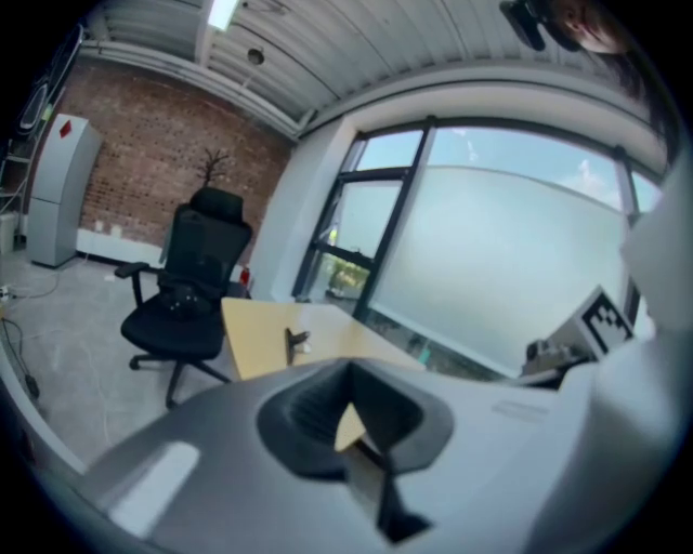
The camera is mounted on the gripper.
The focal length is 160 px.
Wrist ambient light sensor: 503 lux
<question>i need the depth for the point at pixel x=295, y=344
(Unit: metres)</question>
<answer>0.45 m</answer>
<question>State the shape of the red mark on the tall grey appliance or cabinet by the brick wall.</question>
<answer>The red mark is diamond-shaped.</answer>
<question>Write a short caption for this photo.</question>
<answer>A fisheye view of a room with an office chair, a brick wall and large windows.</answer>
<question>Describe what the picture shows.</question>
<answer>A wide-angle camera looks over a grey and black device towards a light wooden table, a black office chair, a tall grey cabinet or fridge against a brick wall, and big windows.</answer>
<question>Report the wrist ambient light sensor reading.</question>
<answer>503 lux</answer>
